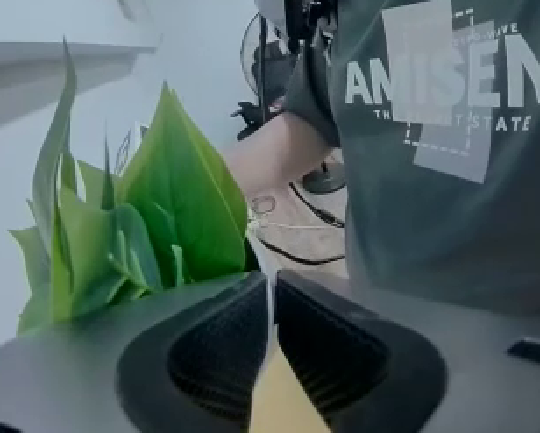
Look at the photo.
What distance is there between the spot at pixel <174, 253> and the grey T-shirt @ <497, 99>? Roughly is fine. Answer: The distance separating the spot at pixel <174, 253> and the grey T-shirt @ <497, 99> is roughly 17 centimetres.
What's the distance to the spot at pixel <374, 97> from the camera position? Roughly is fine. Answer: The spot at pixel <374, 97> lies at roughly 18 centimetres from the camera.
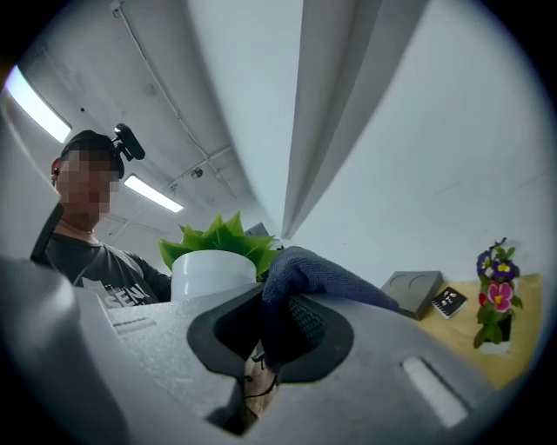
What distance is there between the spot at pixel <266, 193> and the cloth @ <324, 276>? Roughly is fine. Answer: The distance separating the spot at pixel <266, 193> and the cloth @ <324, 276> is roughly 147 centimetres.
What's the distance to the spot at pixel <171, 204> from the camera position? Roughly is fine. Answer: The spot at pixel <171, 204> lies at roughly 202 centimetres from the camera.
